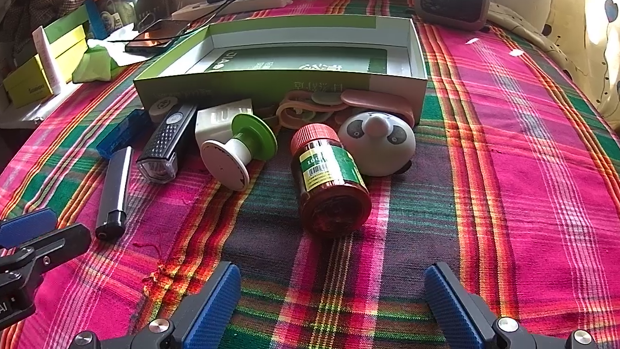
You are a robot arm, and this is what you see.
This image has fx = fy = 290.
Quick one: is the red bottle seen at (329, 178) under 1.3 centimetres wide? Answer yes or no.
No
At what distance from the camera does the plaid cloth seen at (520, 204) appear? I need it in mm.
145 millimetres
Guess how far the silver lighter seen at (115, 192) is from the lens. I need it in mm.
151 millimetres
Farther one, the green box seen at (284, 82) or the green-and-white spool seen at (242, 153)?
The green box
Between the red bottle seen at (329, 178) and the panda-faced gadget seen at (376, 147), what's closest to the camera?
The red bottle
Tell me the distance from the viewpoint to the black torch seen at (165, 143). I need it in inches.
6.3 inches
